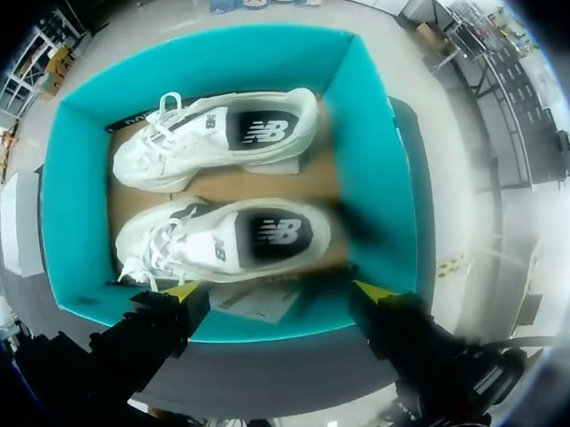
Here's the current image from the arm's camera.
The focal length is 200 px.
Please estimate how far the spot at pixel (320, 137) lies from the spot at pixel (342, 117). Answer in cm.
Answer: Approx. 5.8 centimetres
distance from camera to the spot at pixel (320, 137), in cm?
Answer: Approx. 27.7 centimetres
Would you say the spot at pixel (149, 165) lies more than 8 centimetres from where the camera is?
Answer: Yes
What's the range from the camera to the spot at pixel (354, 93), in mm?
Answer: Approx. 180 millimetres
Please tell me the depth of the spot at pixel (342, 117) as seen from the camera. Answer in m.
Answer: Approx. 0.224 metres
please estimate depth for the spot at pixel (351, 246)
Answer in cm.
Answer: Approx. 26.1 centimetres
